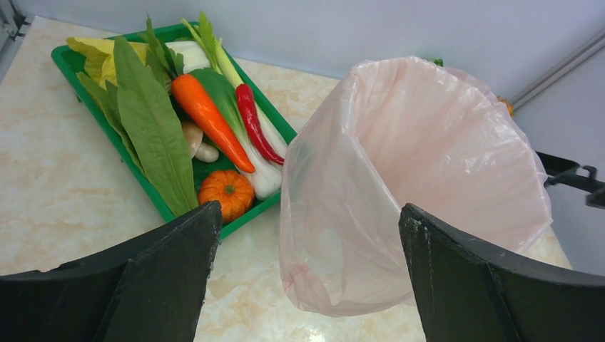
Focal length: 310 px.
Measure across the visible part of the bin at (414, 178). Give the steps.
Actual span ≈ 28.0 cm
Edges: (280, 228), (517, 126)
Span in the image = √((517 - 280)² + (228 - 126)²) = 258 px
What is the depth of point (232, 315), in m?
0.407
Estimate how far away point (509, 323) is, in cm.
6.7
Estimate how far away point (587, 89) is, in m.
0.756
